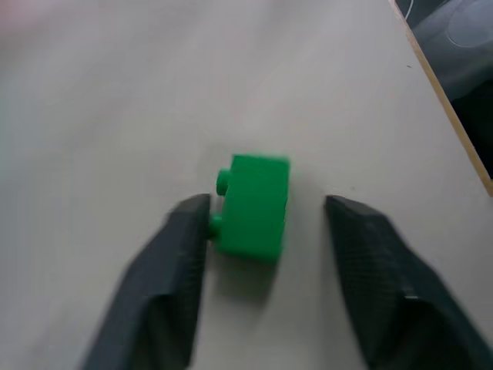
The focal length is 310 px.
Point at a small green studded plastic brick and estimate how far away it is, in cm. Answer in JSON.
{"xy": [253, 203], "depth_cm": 9.6}
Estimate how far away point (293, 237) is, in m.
0.098
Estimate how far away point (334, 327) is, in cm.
8.7
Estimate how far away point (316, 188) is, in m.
0.103
